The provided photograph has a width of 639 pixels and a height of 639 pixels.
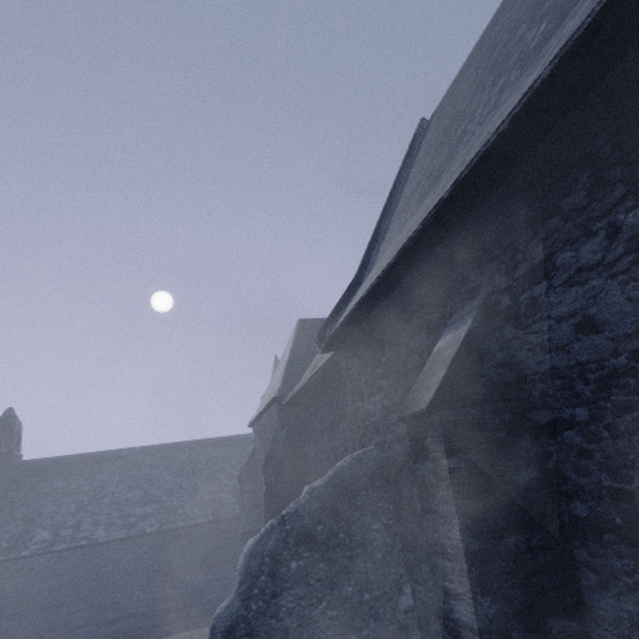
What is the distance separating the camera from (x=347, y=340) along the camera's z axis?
8.37 meters

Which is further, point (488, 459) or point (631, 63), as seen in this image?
point (488, 459)

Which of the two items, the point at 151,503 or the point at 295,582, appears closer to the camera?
the point at 295,582

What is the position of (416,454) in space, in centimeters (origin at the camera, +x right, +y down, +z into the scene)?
(99, 137, 406)

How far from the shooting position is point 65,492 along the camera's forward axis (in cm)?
2785

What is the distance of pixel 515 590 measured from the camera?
3.30m

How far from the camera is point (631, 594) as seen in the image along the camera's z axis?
2963mm

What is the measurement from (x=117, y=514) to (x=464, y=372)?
2946 cm

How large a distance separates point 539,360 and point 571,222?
4.06ft

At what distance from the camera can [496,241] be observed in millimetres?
4313

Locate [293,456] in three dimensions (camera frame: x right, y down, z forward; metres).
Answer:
(-0.99, 5.29, 15.46)

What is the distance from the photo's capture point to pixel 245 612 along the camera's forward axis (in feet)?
18.5

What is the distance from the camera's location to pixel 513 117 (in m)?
3.50

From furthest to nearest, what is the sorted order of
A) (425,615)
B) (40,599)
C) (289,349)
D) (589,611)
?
(40,599), (289,349), (425,615), (589,611)

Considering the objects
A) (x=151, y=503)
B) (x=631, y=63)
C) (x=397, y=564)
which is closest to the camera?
(x=631, y=63)

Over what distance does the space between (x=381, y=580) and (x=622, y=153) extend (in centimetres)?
620

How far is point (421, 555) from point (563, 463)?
323cm

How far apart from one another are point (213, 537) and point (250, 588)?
77.7ft

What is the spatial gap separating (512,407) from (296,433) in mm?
12746

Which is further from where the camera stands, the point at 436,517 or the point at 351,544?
the point at 351,544

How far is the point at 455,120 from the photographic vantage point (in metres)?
7.90

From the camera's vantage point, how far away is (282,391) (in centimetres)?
1642

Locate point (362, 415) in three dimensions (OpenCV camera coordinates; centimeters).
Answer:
(83, 185, 773)
